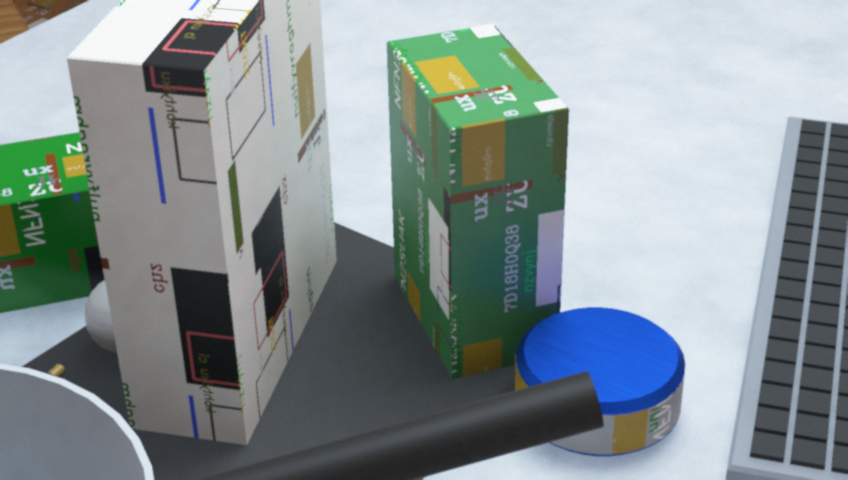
1. distance camera point column 621, row 180
A rough figure will do.
I'd estimate 93 cm.
2. What's the range from the camera to the box at column 475, row 192? A rough figure will do.
Around 70 cm.
3. Camera distance of point column 146, row 131? A rough figure will do.
It's roughly 63 cm from the lens.
4. How far do you reckon the can at column 617, row 369 is from the box at column 475, row 192? A rough figure will do.
Around 11 cm, point to point.
5. Depth to the can at column 617, row 369, please. A rough figure will do.
Somewhere near 71 cm.
